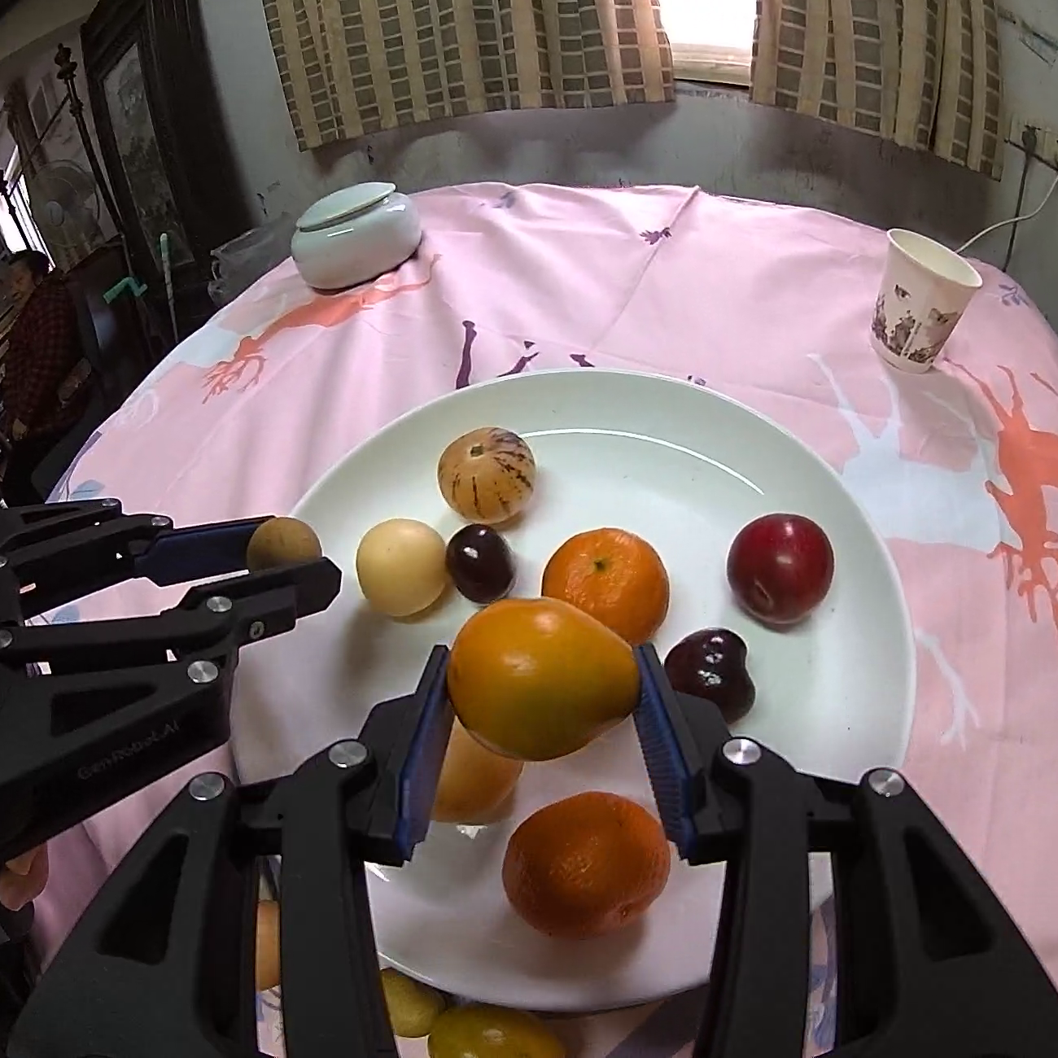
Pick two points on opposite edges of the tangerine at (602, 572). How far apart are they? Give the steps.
True size ≈ 4.3 cm
Edges: (558, 548), (667, 608)
Size in pixels = √((667 − 558)² + (608 − 548)²) = 124 px
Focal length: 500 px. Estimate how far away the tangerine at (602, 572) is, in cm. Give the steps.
Distance = focal length × true size ÷ size in pixels = 500 × 4.3 ÷ 124 = 17.3 cm
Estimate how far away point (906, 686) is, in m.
0.129
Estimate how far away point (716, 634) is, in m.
0.157
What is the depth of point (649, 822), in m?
0.113
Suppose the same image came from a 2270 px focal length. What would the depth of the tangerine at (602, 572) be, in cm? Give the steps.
Distance = focal length × true size ÷ size in pixels = 2270 × 4.3 ÷ 124 = 78.7 cm
